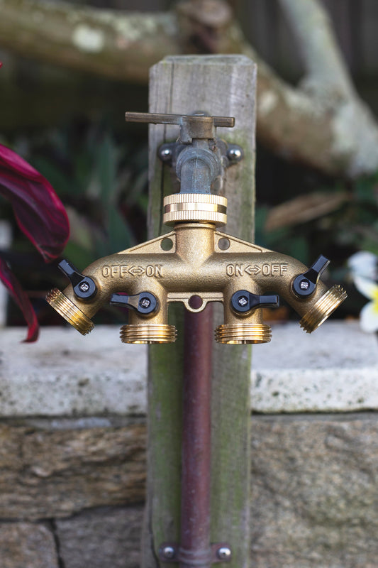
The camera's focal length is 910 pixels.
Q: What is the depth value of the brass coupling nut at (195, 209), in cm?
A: 44.8
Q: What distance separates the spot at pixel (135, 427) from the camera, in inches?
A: 25.6
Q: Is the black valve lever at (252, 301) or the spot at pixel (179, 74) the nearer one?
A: black valve lever at (252, 301)
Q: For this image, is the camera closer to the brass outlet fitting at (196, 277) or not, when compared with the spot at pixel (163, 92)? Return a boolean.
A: True
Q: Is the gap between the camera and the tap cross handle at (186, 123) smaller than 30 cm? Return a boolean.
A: False
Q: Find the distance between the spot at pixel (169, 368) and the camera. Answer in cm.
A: 55.7
